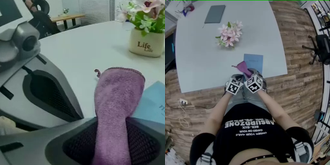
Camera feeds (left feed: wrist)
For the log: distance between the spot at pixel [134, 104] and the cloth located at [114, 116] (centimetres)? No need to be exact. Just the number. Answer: 3
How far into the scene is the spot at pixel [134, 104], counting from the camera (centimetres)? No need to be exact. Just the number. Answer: 10
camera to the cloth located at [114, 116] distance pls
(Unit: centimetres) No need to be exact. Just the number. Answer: 9
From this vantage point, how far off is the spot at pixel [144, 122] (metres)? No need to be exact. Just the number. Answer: 0.08
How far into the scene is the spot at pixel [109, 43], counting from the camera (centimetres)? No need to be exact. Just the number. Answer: 34
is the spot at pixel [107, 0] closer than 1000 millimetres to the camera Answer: No
